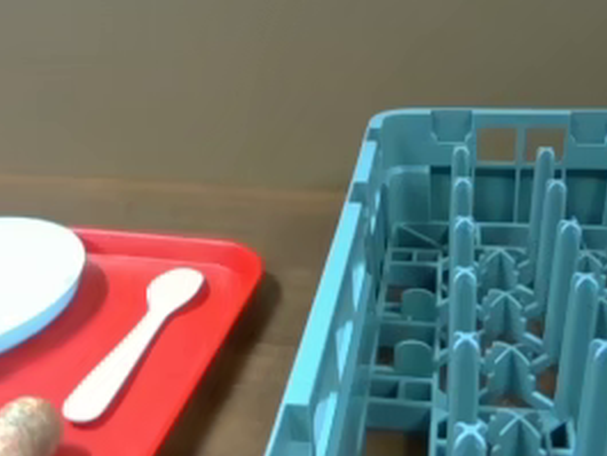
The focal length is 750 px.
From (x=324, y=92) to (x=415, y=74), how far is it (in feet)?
0.26

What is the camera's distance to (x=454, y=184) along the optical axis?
1.713 ft

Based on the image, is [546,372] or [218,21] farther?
[218,21]

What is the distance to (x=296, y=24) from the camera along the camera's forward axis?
59.7cm

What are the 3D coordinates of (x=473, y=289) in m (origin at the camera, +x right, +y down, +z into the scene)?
(0.093, 0.034, 0.407)

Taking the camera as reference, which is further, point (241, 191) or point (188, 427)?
point (241, 191)

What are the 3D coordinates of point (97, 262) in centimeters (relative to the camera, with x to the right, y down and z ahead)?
(-15.0, 2.5, 54.9)

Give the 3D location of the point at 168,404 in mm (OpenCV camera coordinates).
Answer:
(-72, 95, 404)

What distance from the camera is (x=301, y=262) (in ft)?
1.79

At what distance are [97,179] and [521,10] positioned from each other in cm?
40.7

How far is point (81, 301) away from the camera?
50.4 cm

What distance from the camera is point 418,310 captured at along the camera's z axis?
437mm

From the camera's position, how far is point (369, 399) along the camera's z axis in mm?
376

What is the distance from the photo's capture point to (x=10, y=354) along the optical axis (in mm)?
454

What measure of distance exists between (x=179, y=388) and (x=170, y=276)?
0.12 m

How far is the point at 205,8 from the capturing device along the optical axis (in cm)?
61.1

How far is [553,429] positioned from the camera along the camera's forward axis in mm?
351

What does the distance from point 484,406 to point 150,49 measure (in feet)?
1.40

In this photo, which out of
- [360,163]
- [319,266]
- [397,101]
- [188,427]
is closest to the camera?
[188,427]

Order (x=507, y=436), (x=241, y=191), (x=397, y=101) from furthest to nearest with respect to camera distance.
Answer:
(x=241, y=191)
(x=397, y=101)
(x=507, y=436)

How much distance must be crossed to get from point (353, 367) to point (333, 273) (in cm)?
4.4

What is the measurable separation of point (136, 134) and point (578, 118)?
15.11 inches

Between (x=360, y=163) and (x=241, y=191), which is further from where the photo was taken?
(x=241, y=191)
